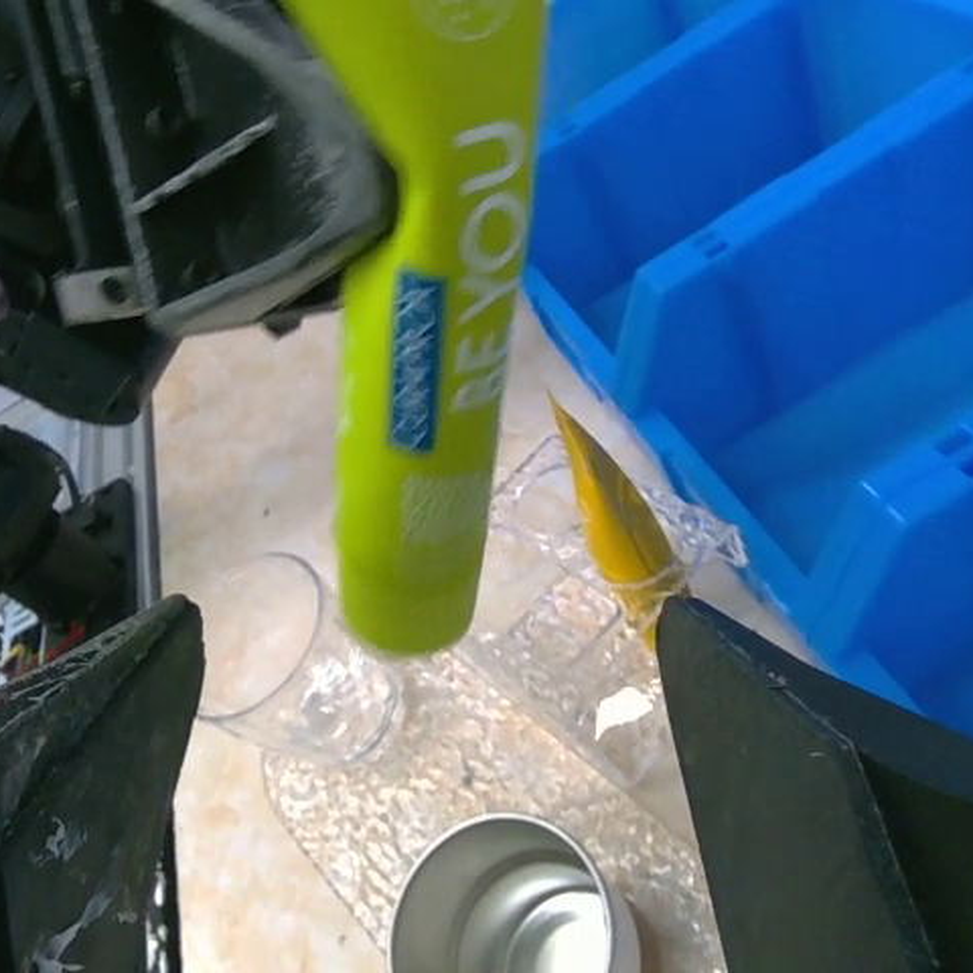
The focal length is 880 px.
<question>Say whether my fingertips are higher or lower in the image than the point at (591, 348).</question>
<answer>lower</answer>
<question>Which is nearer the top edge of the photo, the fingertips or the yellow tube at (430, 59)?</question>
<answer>the yellow tube at (430, 59)</answer>
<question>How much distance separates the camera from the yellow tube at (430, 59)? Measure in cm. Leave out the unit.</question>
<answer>9.8</answer>
